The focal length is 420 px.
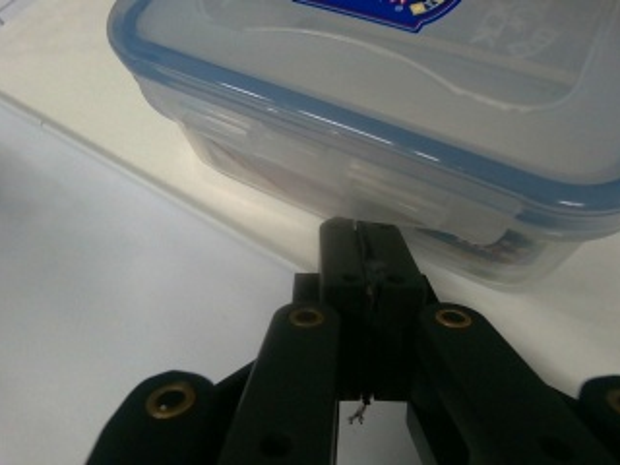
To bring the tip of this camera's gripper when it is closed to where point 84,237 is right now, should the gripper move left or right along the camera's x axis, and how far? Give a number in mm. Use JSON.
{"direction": "left", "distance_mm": 91}

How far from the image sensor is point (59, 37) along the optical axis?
18.8cm

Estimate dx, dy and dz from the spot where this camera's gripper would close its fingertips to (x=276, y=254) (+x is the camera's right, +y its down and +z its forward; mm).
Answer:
(-20, 1, 22)

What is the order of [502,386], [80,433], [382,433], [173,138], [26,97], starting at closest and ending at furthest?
[502,386], [382,433], [80,433], [173,138], [26,97]

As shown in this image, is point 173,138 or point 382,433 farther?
point 173,138

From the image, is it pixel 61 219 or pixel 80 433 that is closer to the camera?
pixel 80 433

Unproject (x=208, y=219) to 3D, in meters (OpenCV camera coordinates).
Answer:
(-0.036, -0.004, 0.148)

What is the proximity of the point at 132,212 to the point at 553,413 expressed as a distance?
14.3cm

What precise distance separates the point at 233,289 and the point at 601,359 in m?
0.101

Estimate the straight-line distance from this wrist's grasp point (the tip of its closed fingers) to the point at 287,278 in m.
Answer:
0.028

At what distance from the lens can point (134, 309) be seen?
5.33 inches

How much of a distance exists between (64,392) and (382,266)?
0.106 metres

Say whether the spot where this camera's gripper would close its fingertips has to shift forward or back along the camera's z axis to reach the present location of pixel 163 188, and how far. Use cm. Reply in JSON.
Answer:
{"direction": "forward", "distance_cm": 3.6}

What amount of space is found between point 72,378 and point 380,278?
4.12 inches

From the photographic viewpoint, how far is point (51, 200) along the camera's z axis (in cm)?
16.2

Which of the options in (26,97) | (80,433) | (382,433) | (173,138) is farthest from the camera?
(26,97)

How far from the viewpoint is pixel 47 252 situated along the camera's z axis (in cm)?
15.0

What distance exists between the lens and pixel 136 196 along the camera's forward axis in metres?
0.158

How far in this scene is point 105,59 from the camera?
178 millimetres

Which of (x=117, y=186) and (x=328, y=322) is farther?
(x=117, y=186)

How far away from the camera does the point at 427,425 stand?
6.8 cm

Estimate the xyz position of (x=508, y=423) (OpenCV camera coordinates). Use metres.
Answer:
(0.023, 0.022, 0.049)

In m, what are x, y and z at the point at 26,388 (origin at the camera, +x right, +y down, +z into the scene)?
(-0.086, 0.047, 0.127)

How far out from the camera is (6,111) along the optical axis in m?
0.190

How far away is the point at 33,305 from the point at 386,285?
12.6cm

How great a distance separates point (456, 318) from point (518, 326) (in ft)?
0.127

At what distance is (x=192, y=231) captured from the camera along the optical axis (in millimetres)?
147
